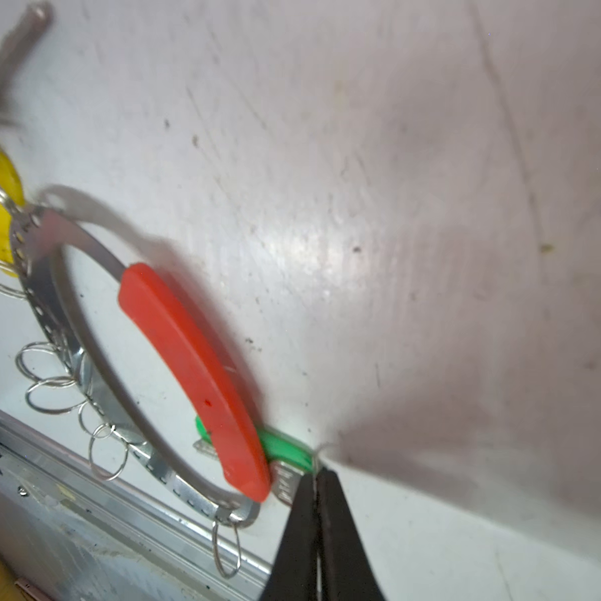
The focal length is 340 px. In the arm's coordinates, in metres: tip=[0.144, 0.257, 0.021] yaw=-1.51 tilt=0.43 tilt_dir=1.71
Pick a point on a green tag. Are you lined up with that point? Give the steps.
Green tag: at (286, 446)
Spot straight below the gripper: (326, 454)
Gap right in the picture: about -0.012 m
Gap up in the picture: about -0.001 m
Picture right, in the arm's axes = (cos(yaw), sin(yaw)) = (cos(-1.51), sin(-1.51)) = (0.061, -0.998)
Picture up, in the arm's axes = (-sin(yaw), cos(yaw)) = (0.998, 0.061)
Move = gap right * picture right + gap up * picture up = -0.012 * (0.061, -0.998) + (-0.001) * (0.998, 0.061) = (-0.002, 0.012) m
Goal = tip + move = (0.144, 0.257) + (-0.002, 0.012) = (0.142, 0.269) m
Distance to move = sqrt((-0.002)^2 + 0.012^2) = 0.012 m
Lined up (within 0.02 m)? 0.012 < 0.02, so yes
